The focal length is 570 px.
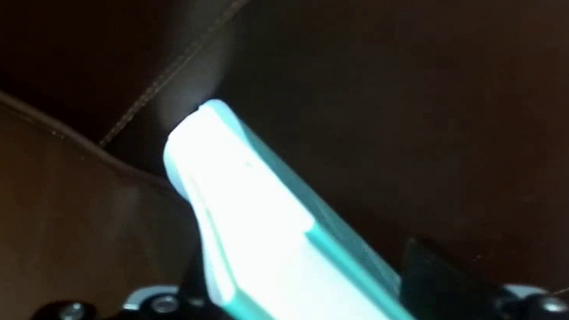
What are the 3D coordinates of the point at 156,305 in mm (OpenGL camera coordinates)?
(-28, -32, -120)

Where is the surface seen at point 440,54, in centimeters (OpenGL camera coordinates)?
(5.9, 4.0, -23.2)

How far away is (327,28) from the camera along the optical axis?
21.9 centimetres

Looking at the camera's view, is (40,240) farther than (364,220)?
No

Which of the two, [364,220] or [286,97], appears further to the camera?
[364,220]

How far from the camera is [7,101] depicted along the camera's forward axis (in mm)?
207

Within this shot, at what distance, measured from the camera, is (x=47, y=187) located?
0.177 meters

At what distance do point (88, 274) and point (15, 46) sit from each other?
10.1 cm

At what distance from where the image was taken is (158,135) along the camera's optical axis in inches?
9.87

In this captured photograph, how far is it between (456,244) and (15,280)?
0.816 feet

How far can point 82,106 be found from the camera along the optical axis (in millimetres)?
235

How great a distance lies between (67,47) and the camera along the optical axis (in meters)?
0.215

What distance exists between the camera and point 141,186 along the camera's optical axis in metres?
0.219

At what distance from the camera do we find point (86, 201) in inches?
7.35

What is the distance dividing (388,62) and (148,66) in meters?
0.095

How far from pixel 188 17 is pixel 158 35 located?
0.014 meters

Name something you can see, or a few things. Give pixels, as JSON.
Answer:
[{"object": "pages", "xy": [293, 284]}]
